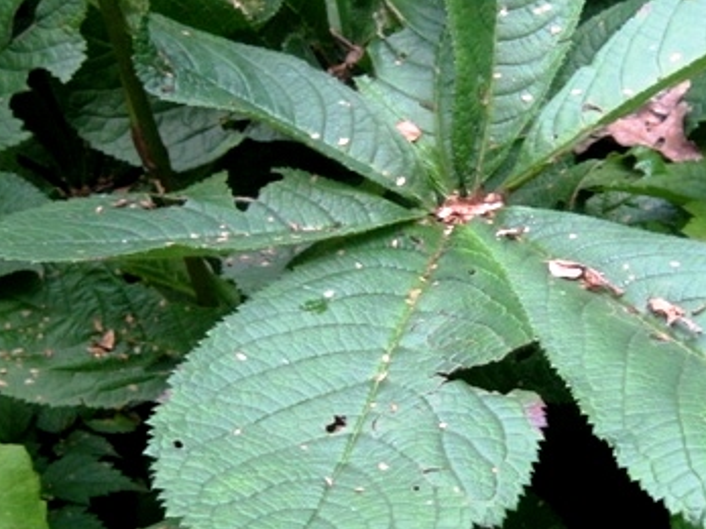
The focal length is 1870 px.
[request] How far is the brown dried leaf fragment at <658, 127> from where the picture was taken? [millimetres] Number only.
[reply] 928
